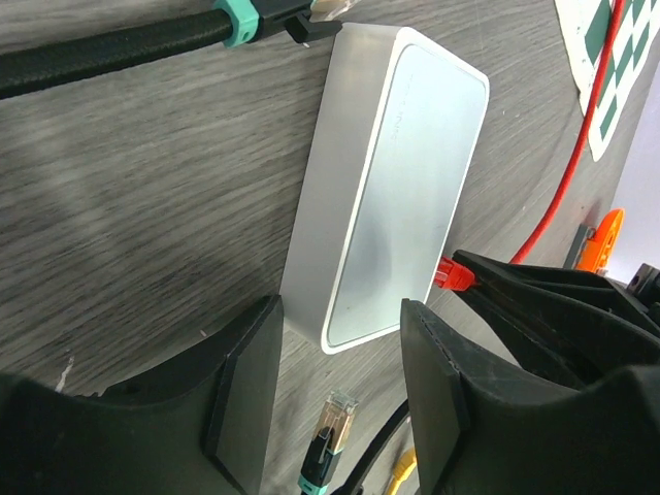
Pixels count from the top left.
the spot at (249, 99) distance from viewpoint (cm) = 12
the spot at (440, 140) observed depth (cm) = 15
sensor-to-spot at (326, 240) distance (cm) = 14
